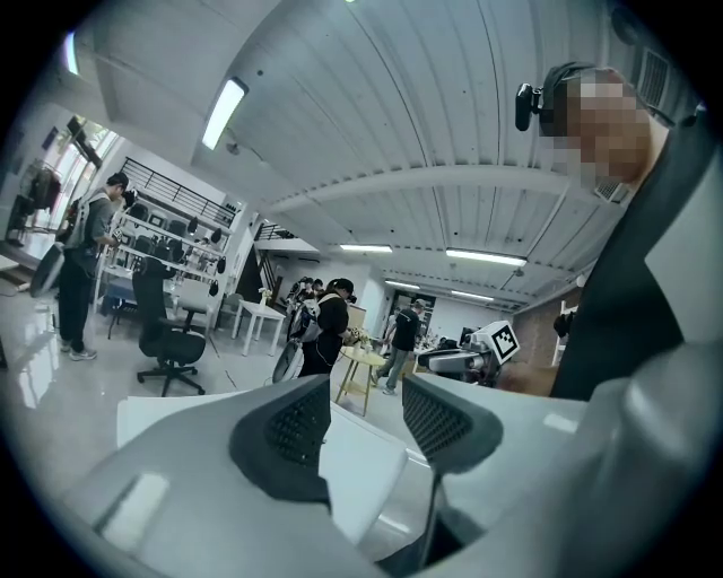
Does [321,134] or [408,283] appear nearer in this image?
[321,134]

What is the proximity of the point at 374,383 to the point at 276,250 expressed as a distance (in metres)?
4.48

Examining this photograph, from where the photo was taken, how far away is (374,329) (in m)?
4.34

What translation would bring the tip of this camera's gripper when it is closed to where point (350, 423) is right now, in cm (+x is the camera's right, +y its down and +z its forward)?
(-6.3, 49.5, 48.6)

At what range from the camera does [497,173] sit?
114.5cm

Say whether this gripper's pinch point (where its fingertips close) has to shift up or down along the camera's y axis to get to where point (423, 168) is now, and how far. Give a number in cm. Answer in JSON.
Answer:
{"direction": "up", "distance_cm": 133.8}

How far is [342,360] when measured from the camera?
11.295 ft

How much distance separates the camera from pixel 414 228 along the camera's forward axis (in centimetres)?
280.2

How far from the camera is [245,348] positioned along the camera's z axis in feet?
7.32

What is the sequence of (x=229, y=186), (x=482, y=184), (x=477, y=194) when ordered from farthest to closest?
(x=229, y=186), (x=477, y=194), (x=482, y=184)

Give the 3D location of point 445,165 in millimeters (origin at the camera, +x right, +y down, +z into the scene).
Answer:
(830, -1279, 1419)

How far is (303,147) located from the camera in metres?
1.62

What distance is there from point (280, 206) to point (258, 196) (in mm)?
643

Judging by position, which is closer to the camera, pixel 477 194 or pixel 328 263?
pixel 477 194

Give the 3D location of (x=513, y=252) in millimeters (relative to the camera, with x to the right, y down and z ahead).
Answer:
(2527, -649, 2324)

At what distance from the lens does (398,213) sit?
254.3 cm

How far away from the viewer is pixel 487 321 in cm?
404.3

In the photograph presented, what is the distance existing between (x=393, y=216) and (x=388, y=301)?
8.071 ft

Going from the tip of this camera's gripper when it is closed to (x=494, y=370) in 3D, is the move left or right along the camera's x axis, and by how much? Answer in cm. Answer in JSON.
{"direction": "right", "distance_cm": 23.5}

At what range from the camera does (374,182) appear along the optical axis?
1.83 m

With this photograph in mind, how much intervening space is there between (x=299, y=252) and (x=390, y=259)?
2.52m

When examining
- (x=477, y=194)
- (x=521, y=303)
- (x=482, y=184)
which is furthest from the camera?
(x=521, y=303)

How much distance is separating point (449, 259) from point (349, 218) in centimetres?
220.1

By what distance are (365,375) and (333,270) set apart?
271.8cm

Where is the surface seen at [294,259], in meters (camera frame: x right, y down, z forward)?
(-2.054, -0.925, 4.776)

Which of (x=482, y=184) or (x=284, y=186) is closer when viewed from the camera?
(x=482, y=184)

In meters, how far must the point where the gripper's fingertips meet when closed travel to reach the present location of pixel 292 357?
1.48
